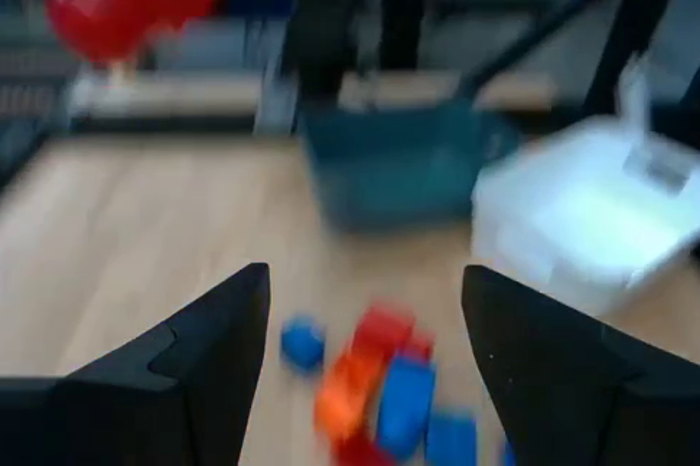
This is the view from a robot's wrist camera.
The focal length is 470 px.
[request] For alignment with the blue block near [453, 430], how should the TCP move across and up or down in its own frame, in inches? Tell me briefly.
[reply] Move 2.9 inches right and 7.1 inches down.
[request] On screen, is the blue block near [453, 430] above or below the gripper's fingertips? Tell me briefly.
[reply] The blue block near [453, 430] appears below the gripper's fingertips in the image.
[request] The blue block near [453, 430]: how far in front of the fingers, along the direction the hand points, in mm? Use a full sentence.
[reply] The approach depth from the fingertips to the blue block near [453, 430] is about 138 millimetres.
